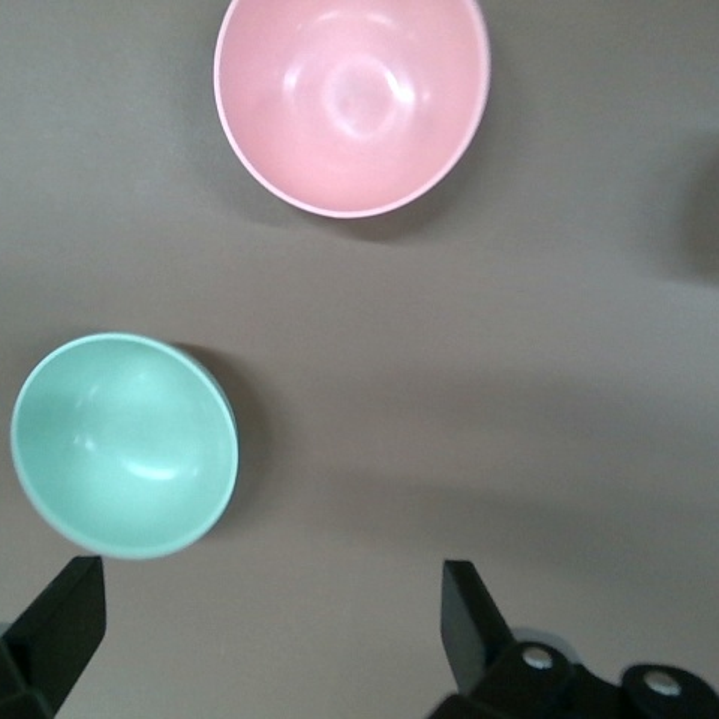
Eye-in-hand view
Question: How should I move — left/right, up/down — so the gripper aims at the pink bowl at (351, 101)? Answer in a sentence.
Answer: Aligning the claw with the pink bowl at (351, 101) in the gripper's frame takes 3.2 cm to the right and 18.7 cm up.

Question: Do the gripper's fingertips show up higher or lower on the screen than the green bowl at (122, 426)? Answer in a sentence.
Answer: The gripper's fingertips are lower in the photo.

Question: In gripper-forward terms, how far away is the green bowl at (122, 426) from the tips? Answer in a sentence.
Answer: To be level with the green bowl at (122, 426), the gripper must still advance 22.1 cm.

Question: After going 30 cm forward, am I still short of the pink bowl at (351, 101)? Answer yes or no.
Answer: no

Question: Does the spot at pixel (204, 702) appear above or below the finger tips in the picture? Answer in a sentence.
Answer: In the picture, the spot at pixel (204, 702) is below the finger tips.

